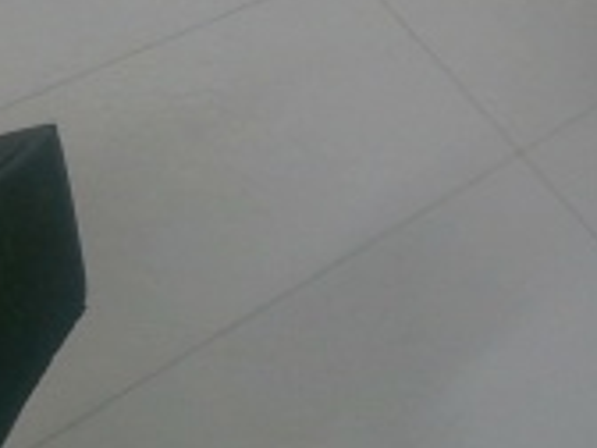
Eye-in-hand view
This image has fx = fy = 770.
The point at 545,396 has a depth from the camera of 7.6 in.
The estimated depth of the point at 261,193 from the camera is 8.7 in.
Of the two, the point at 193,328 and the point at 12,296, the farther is the point at 193,328.
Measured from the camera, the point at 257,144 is 9.0 in away.
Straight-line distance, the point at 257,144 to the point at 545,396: 4.2 in.
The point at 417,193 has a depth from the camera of 8.7 in.
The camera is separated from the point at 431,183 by 8.8 in.
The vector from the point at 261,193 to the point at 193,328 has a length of 1.7 in.
